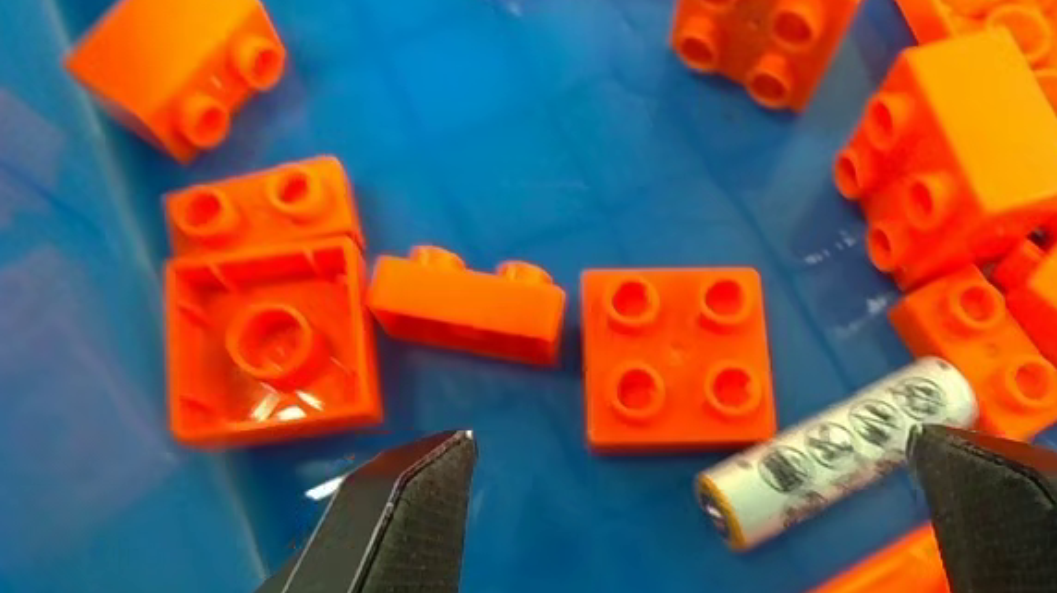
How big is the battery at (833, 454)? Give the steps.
Physical size ≈ 4.9 cm
Endpoints: (710, 518), (969, 384)
Apparent size = √((969 - 710)² + (518 - 384)²) = 292 px
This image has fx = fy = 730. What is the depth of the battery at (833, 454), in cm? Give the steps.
Distance from the camera = focal length × physical size / apparent size = 730 × 4.9 / 292 = 12.3 cm
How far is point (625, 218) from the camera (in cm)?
13.7
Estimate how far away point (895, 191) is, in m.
0.130
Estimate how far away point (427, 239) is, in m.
0.133
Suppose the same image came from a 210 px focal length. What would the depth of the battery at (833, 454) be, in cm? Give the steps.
Distance from the camera = focal length × physical size / apparent size = 210 × 4.9 / 292 = 3.5 cm
